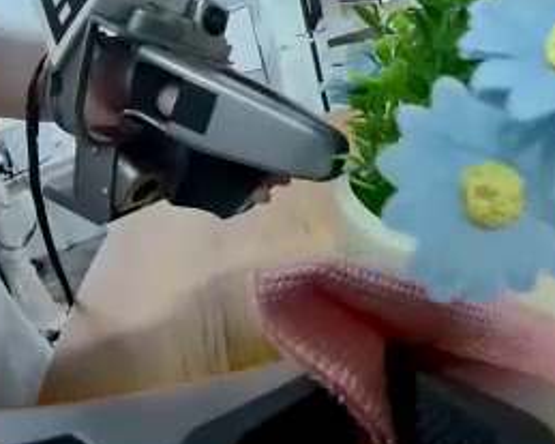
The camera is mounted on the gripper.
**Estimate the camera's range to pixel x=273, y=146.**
It's roughly 0.136 m from the lens.

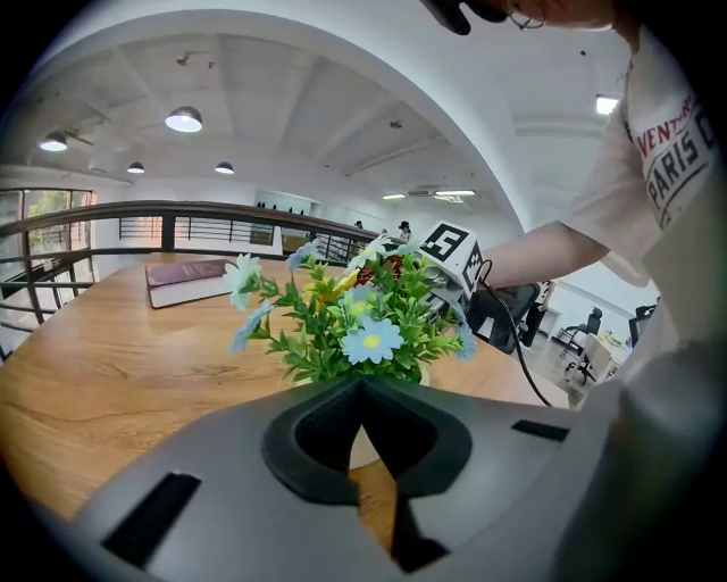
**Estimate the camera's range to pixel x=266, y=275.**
It's roughly 0.511 m from the lens.

